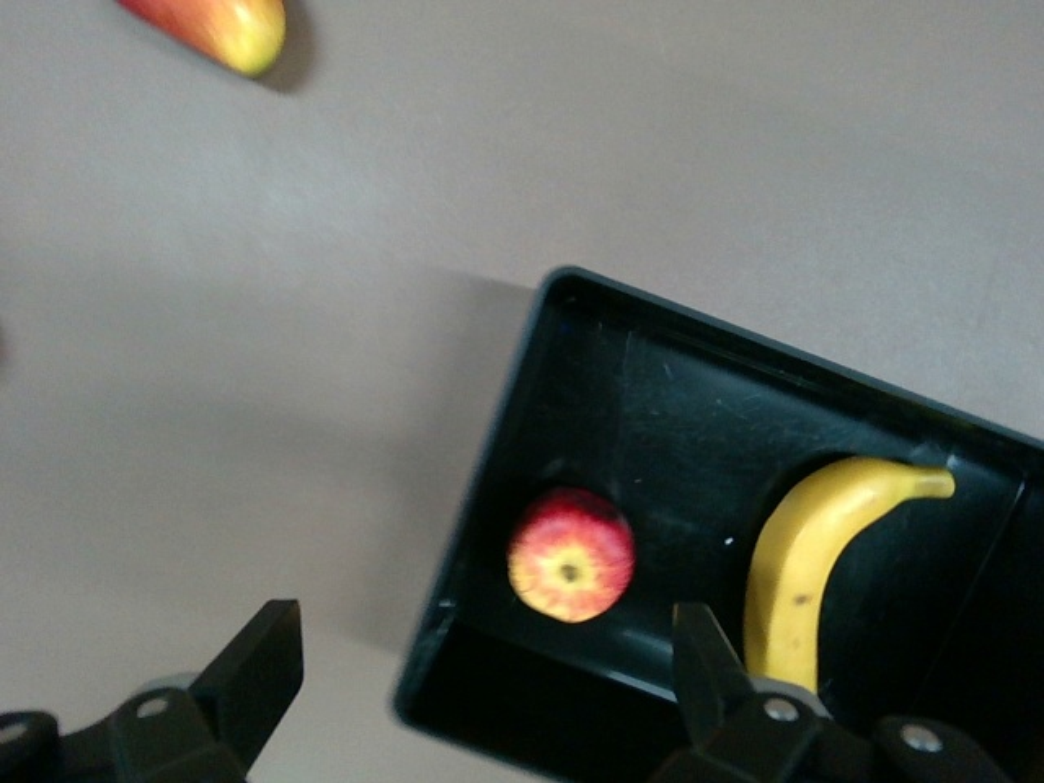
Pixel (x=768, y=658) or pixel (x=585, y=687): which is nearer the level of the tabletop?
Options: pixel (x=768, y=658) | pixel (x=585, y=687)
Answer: pixel (x=585, y=687)
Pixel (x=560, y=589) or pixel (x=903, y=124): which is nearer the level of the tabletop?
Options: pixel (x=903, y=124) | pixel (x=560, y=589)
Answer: pixel (x=903, y=124)
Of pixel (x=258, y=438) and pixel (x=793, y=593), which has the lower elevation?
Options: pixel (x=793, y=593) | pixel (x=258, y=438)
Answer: pixel (x=258, y=438)
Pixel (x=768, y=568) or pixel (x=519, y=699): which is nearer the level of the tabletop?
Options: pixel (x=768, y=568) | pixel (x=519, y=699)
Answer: pixel (x=768, y=568)
